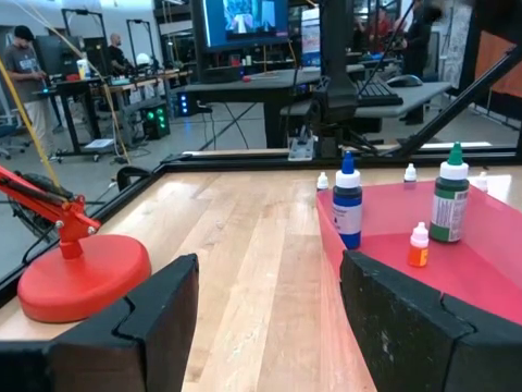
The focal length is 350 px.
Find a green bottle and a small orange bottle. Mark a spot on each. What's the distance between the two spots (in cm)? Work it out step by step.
Green bottle: at (449, 201), depth ≈ 39.6 cm
Small orange bottle: at (418, 245), depth ≈ 37.8 cm
Offset in the image plane ≈ 6.5 cm
Depth offset = 39.6 - 37.8 = 1.8 cm
Straight-line distance = √(offset in the image plane² + depth offset²) = √(6.5² + 1.8²) = 6.7 cm
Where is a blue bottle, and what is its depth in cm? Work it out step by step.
Location: (347, 207)
Edges: (333, 200), (361, 200)
Size in the image = 361 - 333 = 28 px
Real size ≈ 3.2 cm
Depth = focal length · real size / size in the image = 350 · 3.2 / 28 = 40.0 cm
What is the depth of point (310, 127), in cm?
71.2
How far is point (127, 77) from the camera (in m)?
3.424
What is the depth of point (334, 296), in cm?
35.8
